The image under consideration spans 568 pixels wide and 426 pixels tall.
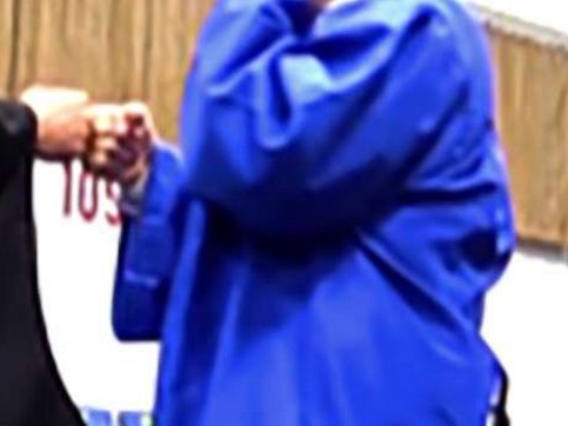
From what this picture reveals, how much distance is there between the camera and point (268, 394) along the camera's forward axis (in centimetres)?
224

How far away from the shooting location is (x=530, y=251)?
37.5 ft

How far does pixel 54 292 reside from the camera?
347 inches

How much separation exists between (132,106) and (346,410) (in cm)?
59

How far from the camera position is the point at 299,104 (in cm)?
221

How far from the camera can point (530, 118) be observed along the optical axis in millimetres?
11505

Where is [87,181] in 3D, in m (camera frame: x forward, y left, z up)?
(8.89, 0.83, 0.13)

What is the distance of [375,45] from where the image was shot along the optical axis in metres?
2.28

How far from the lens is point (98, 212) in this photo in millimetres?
9029

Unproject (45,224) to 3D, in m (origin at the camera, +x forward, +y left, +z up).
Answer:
(8.81, 1.00, -0.05)

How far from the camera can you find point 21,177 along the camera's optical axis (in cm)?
262

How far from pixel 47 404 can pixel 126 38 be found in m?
6.88

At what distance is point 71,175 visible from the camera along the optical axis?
8.95m

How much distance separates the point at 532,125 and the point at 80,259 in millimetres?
3443

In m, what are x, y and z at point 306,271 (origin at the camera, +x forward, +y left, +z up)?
(2.31, -0.02, -0.06)
